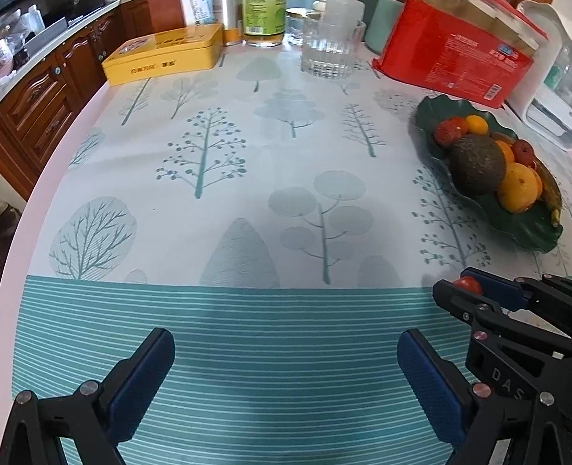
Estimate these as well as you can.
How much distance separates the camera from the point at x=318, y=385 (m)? 0.149m
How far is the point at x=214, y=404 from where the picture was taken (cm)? 13.9cm
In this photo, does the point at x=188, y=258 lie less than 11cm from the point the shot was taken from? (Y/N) N
